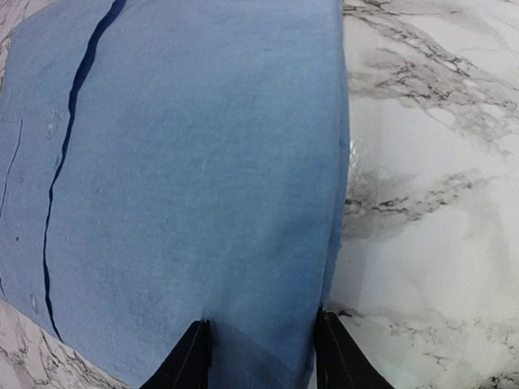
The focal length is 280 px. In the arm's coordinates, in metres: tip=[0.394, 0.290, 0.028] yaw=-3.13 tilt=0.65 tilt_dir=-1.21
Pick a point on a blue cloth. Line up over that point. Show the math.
Blue cloth: pixel (200, 182)
Spot straight below the gripper: (262, 324)
Gap right in the image ≈ -0.026 m
Gap up in the image ≈ 0.059 m
Image right, in the arm's axes = (cos(yaw), sin(yaw)) = (cos(-3.13), sin(-3.13)) = (-1.000, -0.012)
Image up, in the arm's axes = (-sin(yaw), cos(yaw)) = (0.012, -1.000)
Move = gap right × image right + gap up × image up = -0.026 × (-1.000, -0.012) + 0.059 × (0.012, -1.000) = (0.027, -0.059) m
Target = tip + move = (0.394, 0.290) + (0.027, -0.059) = (0.421, 0.231) m
Distance to move = √(0.027² + (-0.059)²) = 0.065 m
Lined up before moving (within 0.02 m)? 0.065 ≥ 0.02, so no
